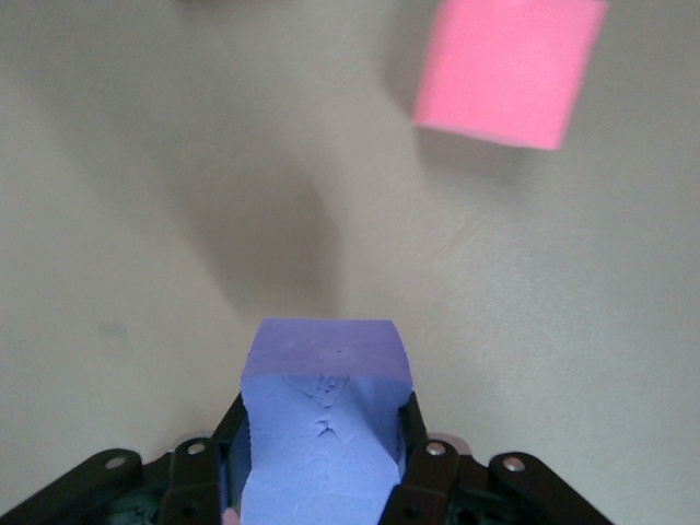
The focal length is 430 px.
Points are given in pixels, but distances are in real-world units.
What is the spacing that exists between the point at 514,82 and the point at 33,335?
32.7 centimetres

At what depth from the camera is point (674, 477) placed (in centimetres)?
30.6

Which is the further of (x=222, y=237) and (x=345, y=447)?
(x=222, y=237)

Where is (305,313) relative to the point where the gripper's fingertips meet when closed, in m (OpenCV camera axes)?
(-0.021, -0.032, 0.110)

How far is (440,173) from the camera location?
24.6 cm

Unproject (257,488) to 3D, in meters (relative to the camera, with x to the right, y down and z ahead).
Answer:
(-0.032, 0.074, 0.141)

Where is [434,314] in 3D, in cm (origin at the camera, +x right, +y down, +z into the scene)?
(5.2, 3.0, 27.2)

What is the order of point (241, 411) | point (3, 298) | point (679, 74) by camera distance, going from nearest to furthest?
point (241, 411) → point (679, 74) → point (3, 298)

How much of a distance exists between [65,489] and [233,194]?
18.3 centimetres

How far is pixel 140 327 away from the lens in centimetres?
28.0

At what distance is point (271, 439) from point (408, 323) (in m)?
0.152

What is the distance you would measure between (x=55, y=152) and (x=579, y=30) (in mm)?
279

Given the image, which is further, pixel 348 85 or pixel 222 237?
pixel 222 237

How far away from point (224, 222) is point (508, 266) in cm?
17.6

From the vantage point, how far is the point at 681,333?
0.273 m

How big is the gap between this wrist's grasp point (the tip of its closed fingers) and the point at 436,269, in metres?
0.132

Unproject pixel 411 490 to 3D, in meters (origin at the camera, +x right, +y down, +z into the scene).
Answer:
(0.013, 0.049, 0.092)

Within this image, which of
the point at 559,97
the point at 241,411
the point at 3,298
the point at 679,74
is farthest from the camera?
the point at 3,298

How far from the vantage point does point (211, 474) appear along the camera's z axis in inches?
3.97

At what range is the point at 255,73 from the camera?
232 millimetres

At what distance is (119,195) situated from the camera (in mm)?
254

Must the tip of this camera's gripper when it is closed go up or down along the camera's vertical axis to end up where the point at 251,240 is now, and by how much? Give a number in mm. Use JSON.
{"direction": "up", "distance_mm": 79}

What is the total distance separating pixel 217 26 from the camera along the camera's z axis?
22.6 centimetres

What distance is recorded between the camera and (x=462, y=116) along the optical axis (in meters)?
0.180

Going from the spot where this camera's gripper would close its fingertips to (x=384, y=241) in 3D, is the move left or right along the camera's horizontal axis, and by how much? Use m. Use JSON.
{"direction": "right", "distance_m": 0.029}

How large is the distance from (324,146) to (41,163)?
0.555ft

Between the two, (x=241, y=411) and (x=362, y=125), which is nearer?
(x=241, y=411)
